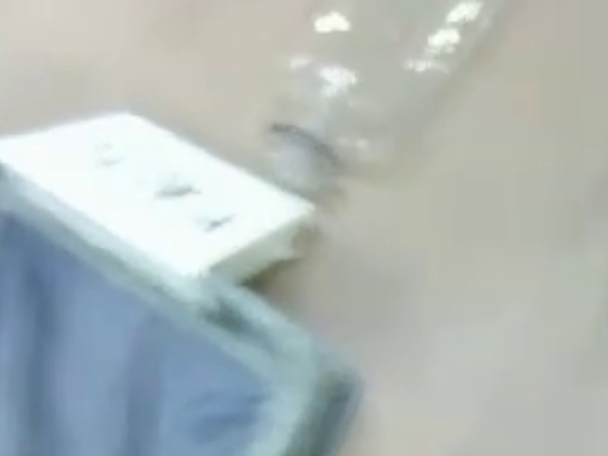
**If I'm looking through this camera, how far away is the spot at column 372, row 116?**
0.490 m

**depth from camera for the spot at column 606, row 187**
0.456 m

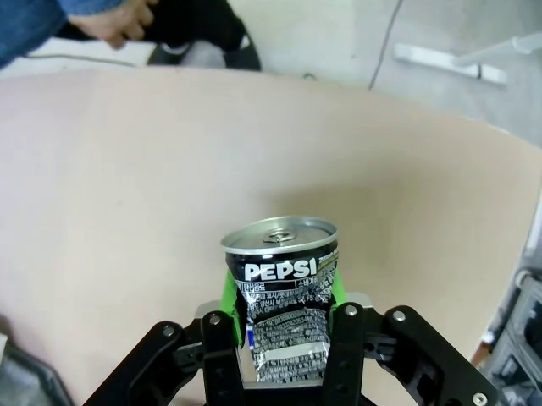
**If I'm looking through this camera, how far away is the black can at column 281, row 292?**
0.119 m

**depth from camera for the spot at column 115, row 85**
0.182 m

